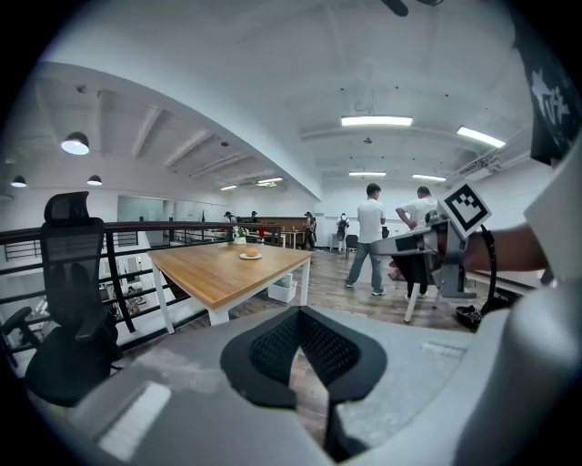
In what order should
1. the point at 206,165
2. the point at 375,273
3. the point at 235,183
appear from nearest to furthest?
the point at 375,273 → the point at 206,165 → the point at 235,183

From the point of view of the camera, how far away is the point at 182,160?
4.44 metres

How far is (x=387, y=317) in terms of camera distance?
129.5 centimetres

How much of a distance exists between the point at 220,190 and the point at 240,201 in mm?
1363

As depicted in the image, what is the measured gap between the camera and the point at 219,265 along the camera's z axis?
0.69 meters

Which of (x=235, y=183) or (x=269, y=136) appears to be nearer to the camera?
(x=269, y=136)

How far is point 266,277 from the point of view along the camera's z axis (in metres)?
0.60

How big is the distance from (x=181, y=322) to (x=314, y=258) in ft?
11.74

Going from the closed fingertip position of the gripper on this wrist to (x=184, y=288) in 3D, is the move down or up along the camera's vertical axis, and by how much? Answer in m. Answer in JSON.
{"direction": "down", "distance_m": 0.155}

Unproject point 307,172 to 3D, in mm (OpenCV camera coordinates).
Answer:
(456, -1923, 4012)

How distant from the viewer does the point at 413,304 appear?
1.10 m

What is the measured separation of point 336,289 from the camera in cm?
208.7

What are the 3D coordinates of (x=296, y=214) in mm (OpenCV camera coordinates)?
(131, -901, 6054)

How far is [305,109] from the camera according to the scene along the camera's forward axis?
7.837ft

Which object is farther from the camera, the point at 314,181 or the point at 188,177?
the point at 188,177

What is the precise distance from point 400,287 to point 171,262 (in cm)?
311.9

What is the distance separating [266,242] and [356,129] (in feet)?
11.74

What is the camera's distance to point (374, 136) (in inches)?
112.34

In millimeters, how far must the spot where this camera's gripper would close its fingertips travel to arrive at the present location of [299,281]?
2364

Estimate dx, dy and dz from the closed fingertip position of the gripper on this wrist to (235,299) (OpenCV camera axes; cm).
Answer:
(-21.2, 17.7, 32.5)

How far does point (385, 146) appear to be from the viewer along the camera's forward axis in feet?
10.68

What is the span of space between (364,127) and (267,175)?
4.36 meters

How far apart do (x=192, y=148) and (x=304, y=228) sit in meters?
5.42

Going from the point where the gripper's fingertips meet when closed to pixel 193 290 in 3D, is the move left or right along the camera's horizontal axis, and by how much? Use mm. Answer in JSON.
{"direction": "left", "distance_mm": 350}

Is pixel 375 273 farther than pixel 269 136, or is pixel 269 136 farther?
pixel 269 136

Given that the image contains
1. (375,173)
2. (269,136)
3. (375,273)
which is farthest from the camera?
(375,173)

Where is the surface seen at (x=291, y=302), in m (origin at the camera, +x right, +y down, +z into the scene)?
(-0.021, 0.875, 1.653)
